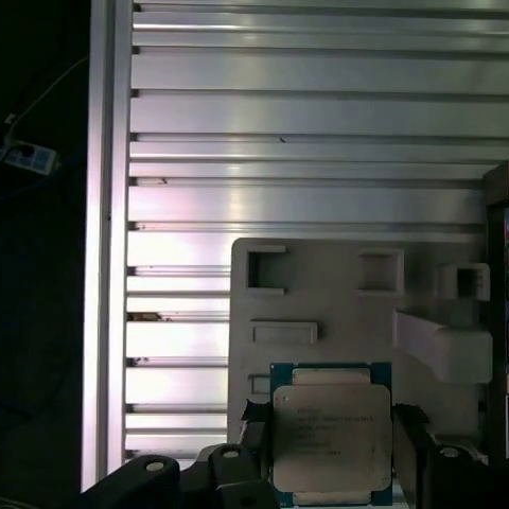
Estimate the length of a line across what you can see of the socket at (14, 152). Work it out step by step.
Physical span ≈ 7.0 cm
Edge pixels: (11, 164), (18, 140)
Span in pixels = √((18 - 11)² + (164 - 140)²) = 25 px
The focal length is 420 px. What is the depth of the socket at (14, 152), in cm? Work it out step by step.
Distance = focal length × physical span / span in pixels = 420 × 7.0 / 25 = 117.6 cm
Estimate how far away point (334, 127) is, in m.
0.375
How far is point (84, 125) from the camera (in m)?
1.171
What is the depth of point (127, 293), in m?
0.367
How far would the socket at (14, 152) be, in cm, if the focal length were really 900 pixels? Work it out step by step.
Distance = focal length × physical span / span in pixels = 900 × 7.0 / 25 = 252.0 cm
